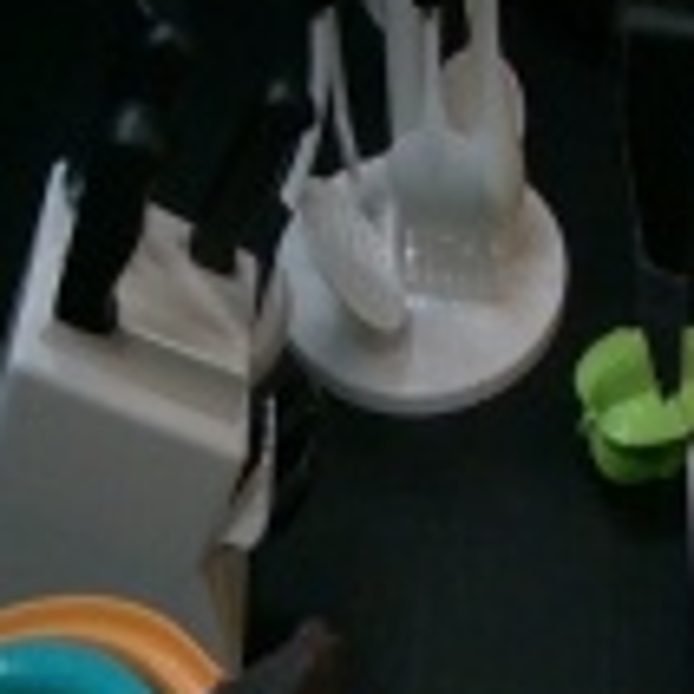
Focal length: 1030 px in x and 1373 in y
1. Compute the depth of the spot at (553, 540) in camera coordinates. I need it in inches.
15.5 inches
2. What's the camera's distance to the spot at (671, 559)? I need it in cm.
38.2 centimetres
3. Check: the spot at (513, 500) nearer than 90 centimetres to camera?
Yes
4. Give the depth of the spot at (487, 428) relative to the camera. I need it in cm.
43.3 centimetres
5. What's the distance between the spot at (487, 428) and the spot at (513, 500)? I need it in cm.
3.2 centimetres
